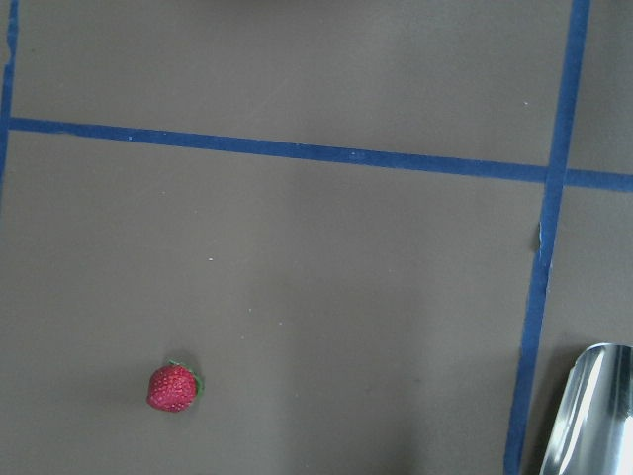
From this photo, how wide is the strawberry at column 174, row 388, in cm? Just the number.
3.3
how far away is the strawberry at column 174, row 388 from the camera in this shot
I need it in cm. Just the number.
30.1
